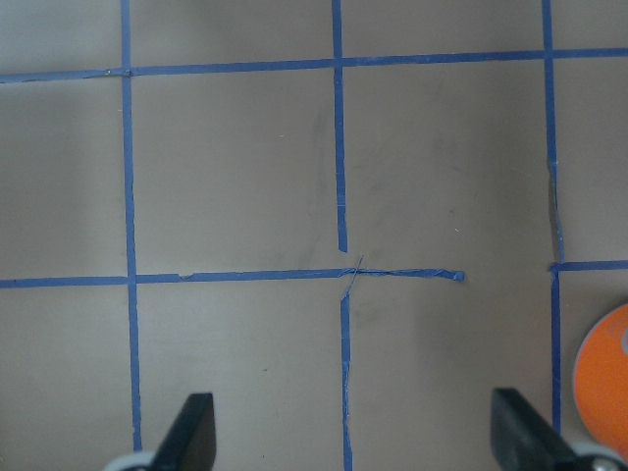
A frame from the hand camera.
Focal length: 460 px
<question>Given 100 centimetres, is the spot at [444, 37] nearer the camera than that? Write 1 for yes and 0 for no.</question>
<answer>1</answer>
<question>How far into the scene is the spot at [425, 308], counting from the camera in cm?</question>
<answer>51.8</answer>
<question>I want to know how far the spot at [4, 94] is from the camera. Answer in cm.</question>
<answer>52.3</answer>
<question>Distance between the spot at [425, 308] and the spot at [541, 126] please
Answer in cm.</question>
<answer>24.2</answer>
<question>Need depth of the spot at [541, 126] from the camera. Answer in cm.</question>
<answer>50.9</answer>
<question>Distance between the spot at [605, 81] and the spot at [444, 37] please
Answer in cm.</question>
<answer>18.7</answer>
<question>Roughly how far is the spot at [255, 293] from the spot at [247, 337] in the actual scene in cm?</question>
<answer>5.1</answer>
